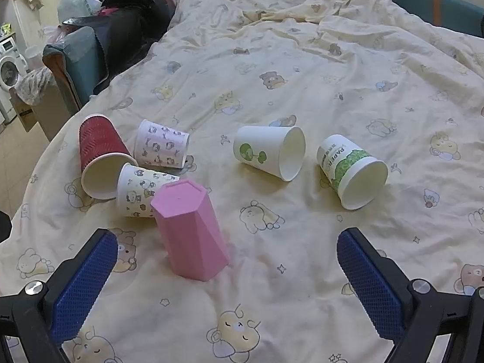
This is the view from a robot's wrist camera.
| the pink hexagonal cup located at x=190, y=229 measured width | 2.2in |
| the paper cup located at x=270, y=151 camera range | 12.8in |
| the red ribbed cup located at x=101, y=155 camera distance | 12.8in |
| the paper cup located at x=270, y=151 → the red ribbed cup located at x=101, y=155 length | 8.6in |
